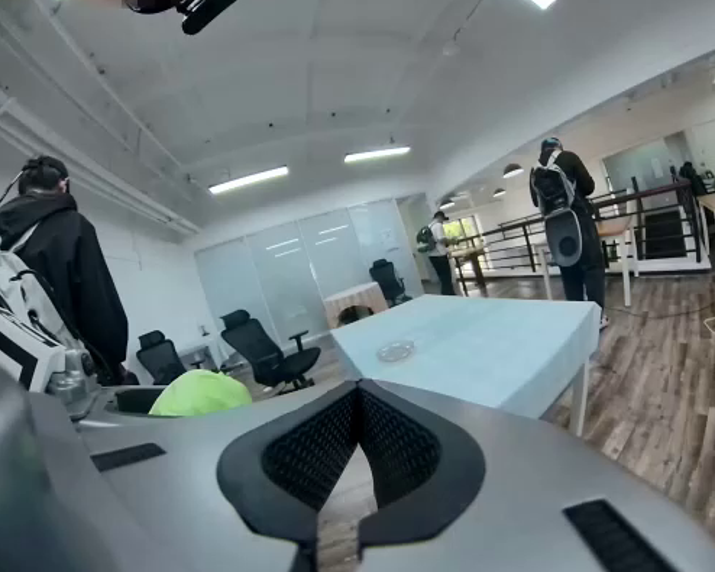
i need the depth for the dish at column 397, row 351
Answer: Its depth is about 84 cm.
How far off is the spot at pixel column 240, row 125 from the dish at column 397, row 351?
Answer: They're about 371 cm apart.
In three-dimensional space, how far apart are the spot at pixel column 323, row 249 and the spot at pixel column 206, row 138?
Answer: Looks like 278 cm.
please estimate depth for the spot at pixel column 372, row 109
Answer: Approximately 310 cm.
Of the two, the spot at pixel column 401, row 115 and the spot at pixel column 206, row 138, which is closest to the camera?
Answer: The spot at pixel column 206, row 138 is closest.
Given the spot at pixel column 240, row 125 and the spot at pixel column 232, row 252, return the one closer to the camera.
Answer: I'd say the spot at pixel column 240, row 125.
